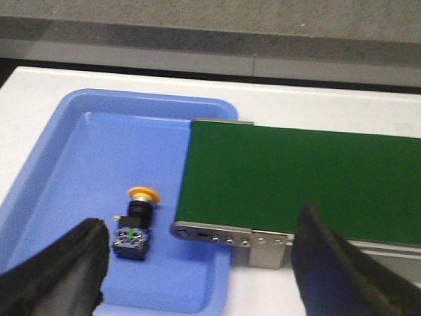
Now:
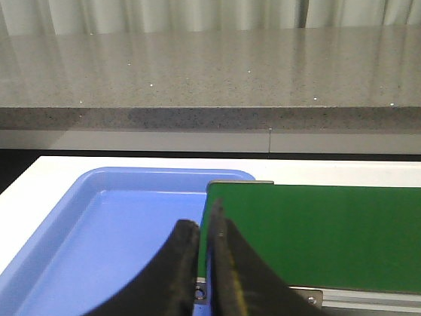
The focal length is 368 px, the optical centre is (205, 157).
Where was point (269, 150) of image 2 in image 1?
[252, 74]
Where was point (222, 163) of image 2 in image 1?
[204, 86]
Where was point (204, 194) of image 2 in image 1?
[187, 125]
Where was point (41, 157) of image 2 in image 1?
[16, 68]
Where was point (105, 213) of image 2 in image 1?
[90, 138]
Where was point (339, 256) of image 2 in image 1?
[303, 202]
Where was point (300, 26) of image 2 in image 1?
out of view
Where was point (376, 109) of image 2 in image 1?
[361, 42]
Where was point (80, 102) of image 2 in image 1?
[54, 12]
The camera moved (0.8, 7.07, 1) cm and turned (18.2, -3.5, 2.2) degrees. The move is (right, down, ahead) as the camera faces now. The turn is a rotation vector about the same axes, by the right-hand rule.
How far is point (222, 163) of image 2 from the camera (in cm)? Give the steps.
Match in image 1: (204, 86)
Lens distortion: small
With the camera's turn undone = (204, 86) rotated by (-18.2, 3.5, -2.2) degrees = (226, 204)
Shift in y = 204 - 163 = 41 px
Pixels from centre = 204 - 157 = 47 px
Depth = (focal length * move down - pixels from centre * move ahead) / shift = (368 * 7.07 - 47 * 1) / 41 = (2601.76 - 47) / 41 = 2554.76 / 41 = 62.3 cm
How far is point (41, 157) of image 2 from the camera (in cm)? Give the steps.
Match in image 1: (16, 68)
Lens distortion: small
With the camera's turn undone = (16, 68) rotated by (-18.2, 3.5, -2.2) degrees = (46, 194)
Shift in y = 194 - 157 = 37 px
Pixels from centre = 194 - 157 = 37 px
Depth = (focal length * move down - pixels from centre * move ahead) / shift = (368 * 7.07 - 37 * 1) / 37 = (2601.76 - 37) / 37 = 2564.76 / 37 = 69.3 cm
